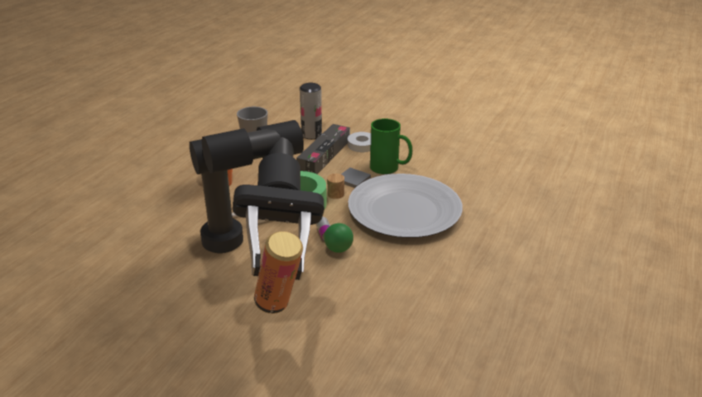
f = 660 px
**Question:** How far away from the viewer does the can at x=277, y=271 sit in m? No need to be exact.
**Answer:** About 0.9 m

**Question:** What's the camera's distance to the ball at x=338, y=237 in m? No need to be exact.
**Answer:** About 1.2 m

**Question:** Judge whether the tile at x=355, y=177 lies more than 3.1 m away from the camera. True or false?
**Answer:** False

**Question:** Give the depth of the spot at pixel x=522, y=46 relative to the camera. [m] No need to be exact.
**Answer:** About 2.2 m

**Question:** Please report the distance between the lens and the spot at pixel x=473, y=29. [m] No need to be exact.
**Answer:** About 2.4 m

